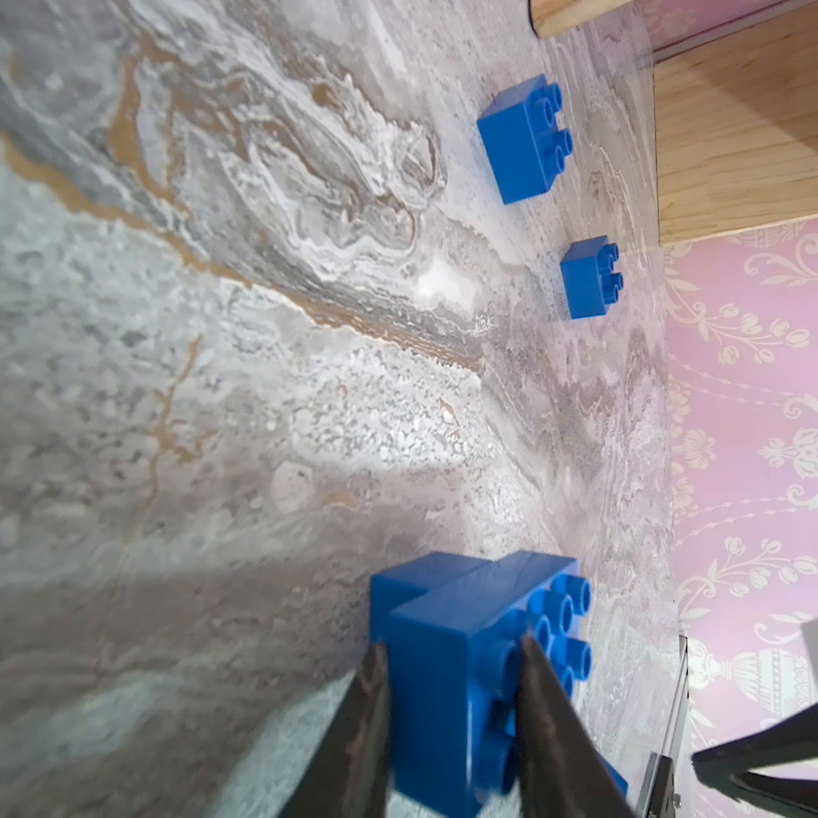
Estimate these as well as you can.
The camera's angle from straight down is 52°.
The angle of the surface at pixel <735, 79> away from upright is 2°.
